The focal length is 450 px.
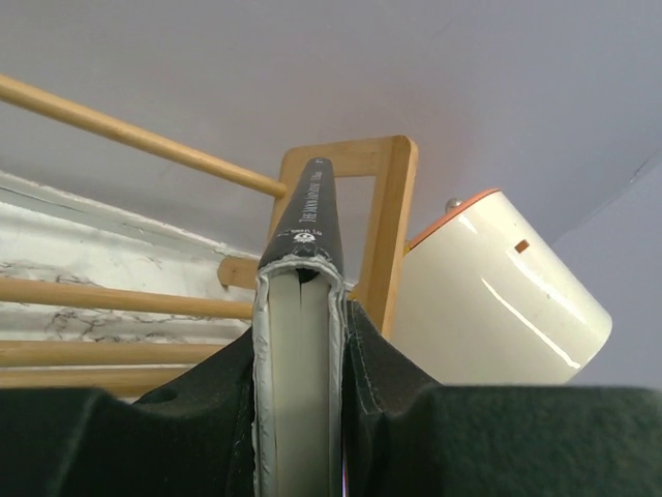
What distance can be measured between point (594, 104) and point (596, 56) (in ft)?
0.25

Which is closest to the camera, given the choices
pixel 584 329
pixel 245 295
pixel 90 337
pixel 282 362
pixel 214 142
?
pixel 282 362

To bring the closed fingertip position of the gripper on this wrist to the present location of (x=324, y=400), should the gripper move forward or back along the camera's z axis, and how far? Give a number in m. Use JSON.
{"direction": "back", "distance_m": 0.063}

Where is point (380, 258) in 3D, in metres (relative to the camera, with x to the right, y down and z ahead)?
(0.038, 0.008, 0.343)

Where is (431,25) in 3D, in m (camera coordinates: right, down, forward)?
(0.092, -0.203, 0.408)

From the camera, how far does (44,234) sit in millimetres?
368

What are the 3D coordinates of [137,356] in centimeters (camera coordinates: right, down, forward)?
(-13.8, 7.7, 31.8)

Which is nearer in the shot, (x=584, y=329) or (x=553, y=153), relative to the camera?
(x=584, y=329)

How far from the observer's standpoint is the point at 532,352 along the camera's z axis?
0.37 m

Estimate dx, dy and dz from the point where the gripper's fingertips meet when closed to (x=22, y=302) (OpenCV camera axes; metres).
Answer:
(-0.192, 0.014, 0.137)

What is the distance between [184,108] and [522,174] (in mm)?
456

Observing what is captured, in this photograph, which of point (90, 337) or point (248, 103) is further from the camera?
point (248, 103)

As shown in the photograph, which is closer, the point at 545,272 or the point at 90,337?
the point at 90,337

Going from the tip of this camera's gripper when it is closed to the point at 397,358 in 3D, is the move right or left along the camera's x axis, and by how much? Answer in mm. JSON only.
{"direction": "right", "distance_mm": 20}

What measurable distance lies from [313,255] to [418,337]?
0.34 meters

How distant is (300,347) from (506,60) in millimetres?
476

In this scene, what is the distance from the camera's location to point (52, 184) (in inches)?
16.05

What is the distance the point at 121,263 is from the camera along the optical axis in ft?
1.32

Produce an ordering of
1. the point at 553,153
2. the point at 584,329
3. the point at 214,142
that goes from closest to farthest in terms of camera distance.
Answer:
the point at 584,329, the point at 214,142, the point at 553,153

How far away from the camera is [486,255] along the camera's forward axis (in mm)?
389

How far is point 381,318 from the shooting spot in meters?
0.33

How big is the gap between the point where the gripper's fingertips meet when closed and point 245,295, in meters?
0.35

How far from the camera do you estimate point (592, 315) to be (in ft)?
1.28

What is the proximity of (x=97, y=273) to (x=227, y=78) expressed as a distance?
0.20 m

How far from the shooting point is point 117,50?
1.117 feet

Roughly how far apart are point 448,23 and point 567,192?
39.9 centimetres

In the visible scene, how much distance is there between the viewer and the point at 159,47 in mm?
348
